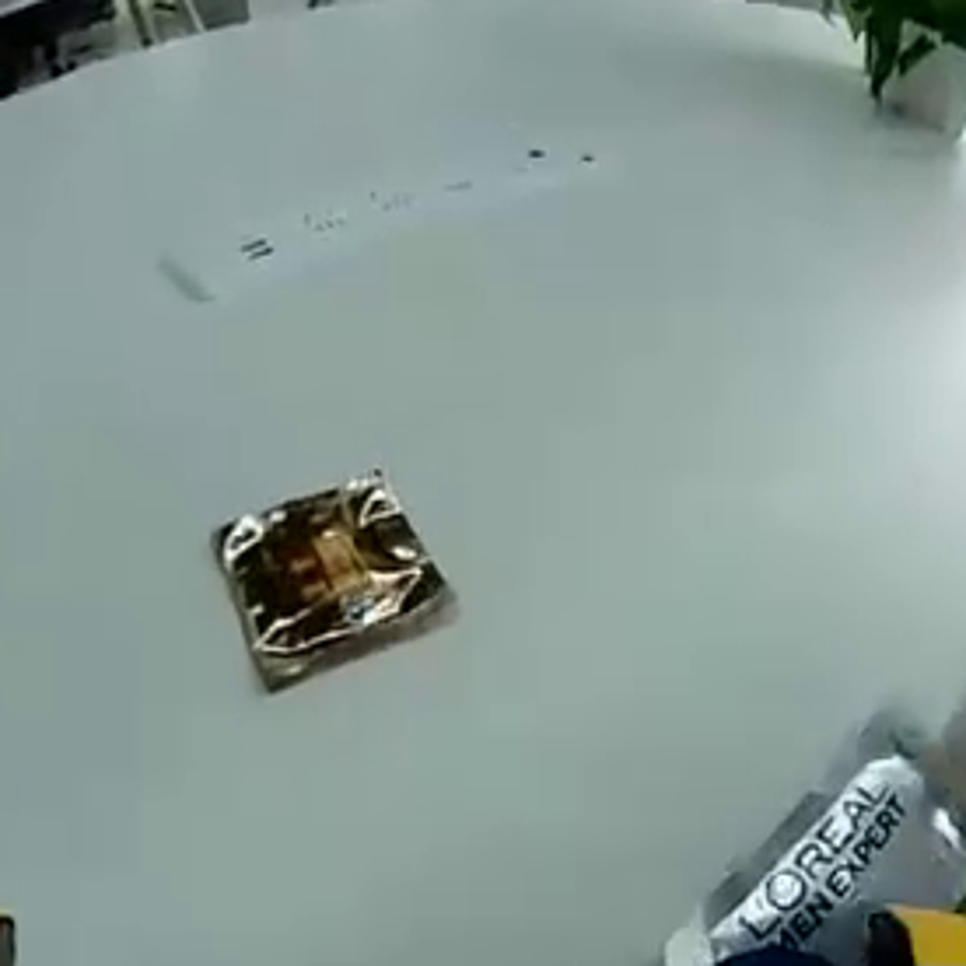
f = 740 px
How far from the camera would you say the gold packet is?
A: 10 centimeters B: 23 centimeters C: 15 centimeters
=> B
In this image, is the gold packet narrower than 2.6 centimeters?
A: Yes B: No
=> B
